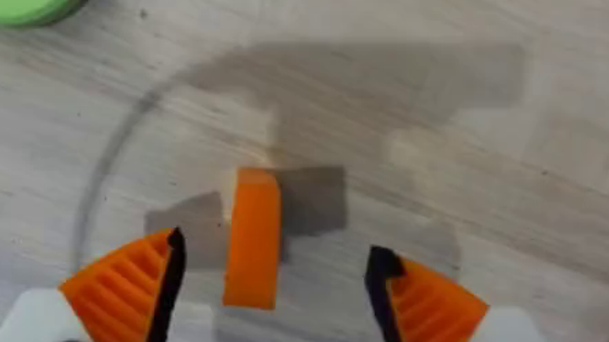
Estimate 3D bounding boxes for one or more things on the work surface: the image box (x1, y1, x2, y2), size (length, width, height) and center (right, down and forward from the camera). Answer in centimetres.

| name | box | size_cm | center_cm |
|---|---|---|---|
| orange rectangular block | [223, 168, 281, 310] | [4.1, 2.0, 8.6] | [-2.3, 2.3, 22.1] |

